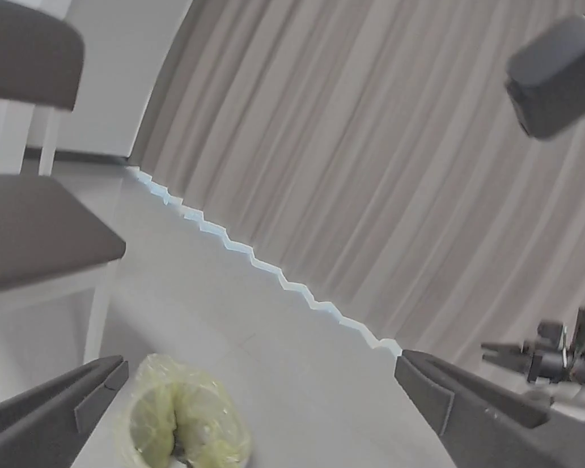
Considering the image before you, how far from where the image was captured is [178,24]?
1.830m

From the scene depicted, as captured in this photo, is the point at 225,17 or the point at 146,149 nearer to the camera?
the point at 225,17

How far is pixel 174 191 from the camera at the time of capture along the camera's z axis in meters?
1.958

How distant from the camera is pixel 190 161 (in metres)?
1.893

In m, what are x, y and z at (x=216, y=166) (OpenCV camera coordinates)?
(-0.498, -0.446, 1.855)

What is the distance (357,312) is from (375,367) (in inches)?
12.91

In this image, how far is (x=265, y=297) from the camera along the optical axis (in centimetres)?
146.2

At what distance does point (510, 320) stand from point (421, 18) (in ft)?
5.201

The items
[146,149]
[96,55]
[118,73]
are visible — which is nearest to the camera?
[96,55]

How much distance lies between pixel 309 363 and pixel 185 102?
1823mm

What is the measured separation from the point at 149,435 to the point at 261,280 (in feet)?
4.000

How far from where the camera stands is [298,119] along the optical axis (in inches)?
63.44

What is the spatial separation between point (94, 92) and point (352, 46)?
1.682 metres

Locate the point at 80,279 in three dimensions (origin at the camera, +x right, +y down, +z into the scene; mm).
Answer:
(-387, 90, 453)

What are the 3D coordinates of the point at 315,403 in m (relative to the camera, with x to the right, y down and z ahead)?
(0.092, 0.592, 0.960)

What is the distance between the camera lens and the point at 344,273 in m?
1.587

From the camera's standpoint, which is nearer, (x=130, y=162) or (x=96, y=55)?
(x=96, y=55)

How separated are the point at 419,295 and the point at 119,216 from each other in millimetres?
1640

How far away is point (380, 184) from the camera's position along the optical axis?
1453 millimetres

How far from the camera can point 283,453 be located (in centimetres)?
72.1

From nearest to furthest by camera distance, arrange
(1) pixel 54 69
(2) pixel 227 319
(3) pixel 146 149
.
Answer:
(1) pixel 54 69
(2) pixel 227 319
(3) pixel 146 149

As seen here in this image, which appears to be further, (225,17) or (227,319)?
(225,17)

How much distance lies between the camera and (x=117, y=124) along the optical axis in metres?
1.871
